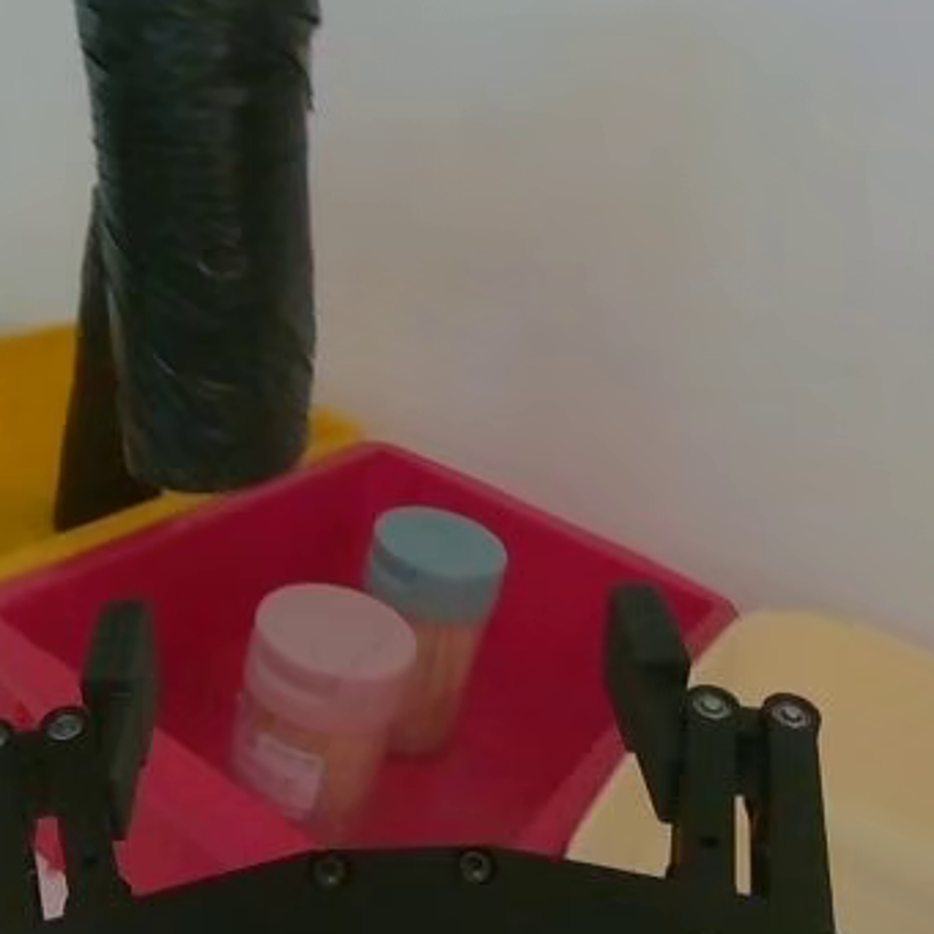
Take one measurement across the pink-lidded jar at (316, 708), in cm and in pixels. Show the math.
True span ≈ 4.4 cm
Opposite edges: (245, 684), (388, 732)
Apparent span = √((388 − 245)² + (732 − 684)²) = 151 px
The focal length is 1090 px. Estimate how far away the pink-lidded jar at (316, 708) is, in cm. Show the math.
Depth = focal length × true span / apparent span = 1090 × 4.4 / 151 = 31.8 cm
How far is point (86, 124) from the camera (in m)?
0.67
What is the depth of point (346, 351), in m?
0.59
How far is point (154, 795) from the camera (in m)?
0.27
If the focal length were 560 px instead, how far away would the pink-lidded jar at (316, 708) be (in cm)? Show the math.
Depth = focal length × true span / apparent span = 560 × 4.4 / 151 = 16.3 cm
